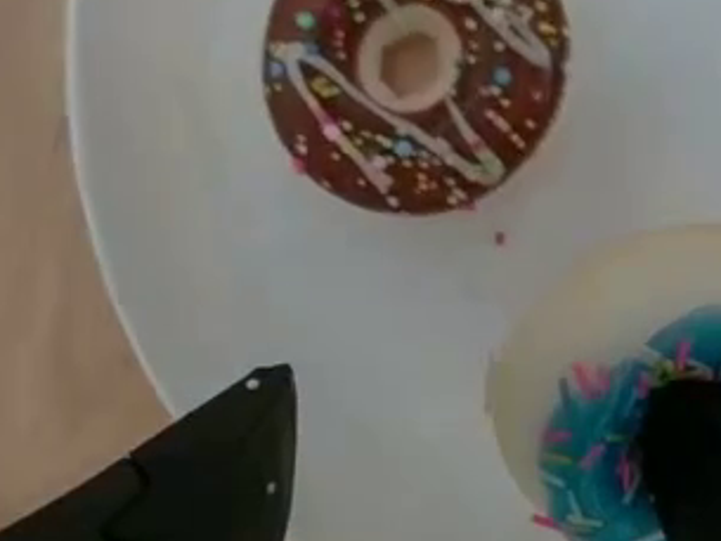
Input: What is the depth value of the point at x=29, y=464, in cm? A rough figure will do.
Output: 17
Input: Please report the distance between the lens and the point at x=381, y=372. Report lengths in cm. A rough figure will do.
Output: 14
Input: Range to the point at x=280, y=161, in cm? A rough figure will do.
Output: 13
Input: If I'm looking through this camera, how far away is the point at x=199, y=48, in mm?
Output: 123
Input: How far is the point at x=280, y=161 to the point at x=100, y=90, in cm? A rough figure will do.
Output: 3
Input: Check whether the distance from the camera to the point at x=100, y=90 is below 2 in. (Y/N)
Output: N
